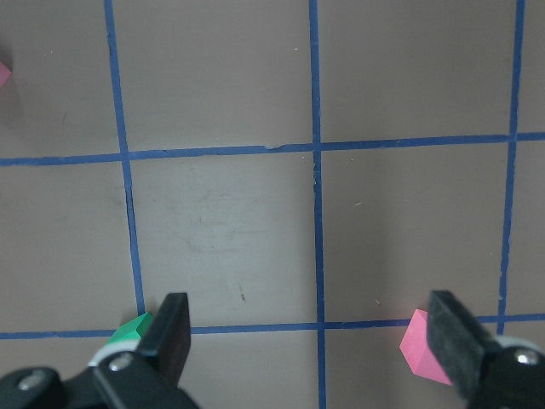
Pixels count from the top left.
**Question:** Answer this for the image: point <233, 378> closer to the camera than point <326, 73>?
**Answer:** Nope

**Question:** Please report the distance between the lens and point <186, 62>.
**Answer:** 0.474m

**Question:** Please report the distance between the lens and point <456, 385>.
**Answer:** 0.121m

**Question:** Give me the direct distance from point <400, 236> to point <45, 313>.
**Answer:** 0.481m

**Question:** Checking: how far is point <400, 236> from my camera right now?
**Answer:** 0.509m

